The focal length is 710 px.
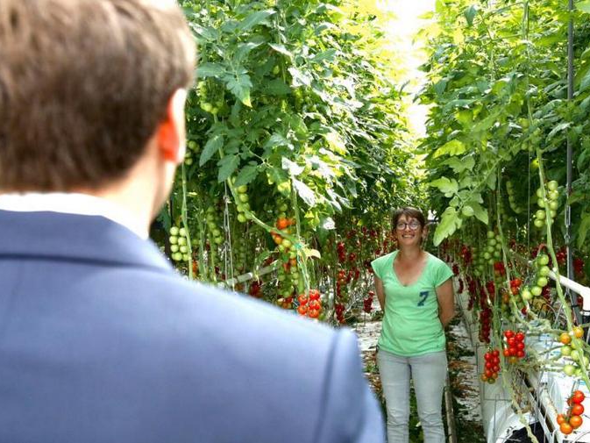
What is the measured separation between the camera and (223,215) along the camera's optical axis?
2.83 metres

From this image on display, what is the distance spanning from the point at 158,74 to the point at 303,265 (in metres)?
1.87

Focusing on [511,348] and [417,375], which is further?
[417,375]

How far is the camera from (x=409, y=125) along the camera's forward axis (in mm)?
7471

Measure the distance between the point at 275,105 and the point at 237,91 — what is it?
381mm

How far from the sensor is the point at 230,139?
2.28 meters

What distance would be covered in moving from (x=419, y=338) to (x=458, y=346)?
383cm

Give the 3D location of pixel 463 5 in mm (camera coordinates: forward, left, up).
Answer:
(2831, -669, 857)

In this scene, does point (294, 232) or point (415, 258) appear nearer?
point (294, 232)

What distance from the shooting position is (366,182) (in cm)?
497

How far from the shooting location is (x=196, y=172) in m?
2.55

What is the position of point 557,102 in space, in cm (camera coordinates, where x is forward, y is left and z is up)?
(233, -86, 39)

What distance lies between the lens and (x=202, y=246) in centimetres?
254

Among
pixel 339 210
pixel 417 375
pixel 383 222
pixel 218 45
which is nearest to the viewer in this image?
pixel 218 45

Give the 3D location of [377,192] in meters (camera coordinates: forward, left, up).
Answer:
(5.33, -0.62, 0.22)

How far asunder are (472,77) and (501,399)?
1.45m

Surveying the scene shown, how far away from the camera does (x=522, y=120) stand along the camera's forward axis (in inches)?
97.9

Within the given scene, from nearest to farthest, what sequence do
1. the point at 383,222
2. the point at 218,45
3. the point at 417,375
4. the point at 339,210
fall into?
the point at 218,45, the point at 339,210, the point at 417,375, the point at 383,222

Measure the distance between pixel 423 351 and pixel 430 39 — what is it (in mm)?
1511

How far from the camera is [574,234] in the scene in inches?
94.8

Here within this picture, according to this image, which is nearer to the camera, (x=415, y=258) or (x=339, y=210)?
(x=339, y=210)

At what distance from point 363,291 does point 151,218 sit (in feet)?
24.5

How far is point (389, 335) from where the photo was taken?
3.42 metres
